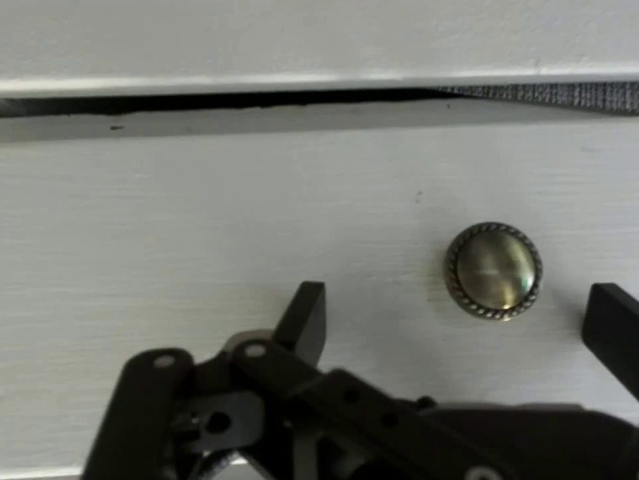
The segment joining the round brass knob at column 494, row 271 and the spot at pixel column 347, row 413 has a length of 0.083 m.
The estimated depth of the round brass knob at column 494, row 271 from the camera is 0.148 m.
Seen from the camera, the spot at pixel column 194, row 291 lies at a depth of 0.163 m.
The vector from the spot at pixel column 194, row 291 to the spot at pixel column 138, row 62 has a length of 0.081 m.
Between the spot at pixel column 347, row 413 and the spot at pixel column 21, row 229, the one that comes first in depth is the spot at pixel column 347, row 413.
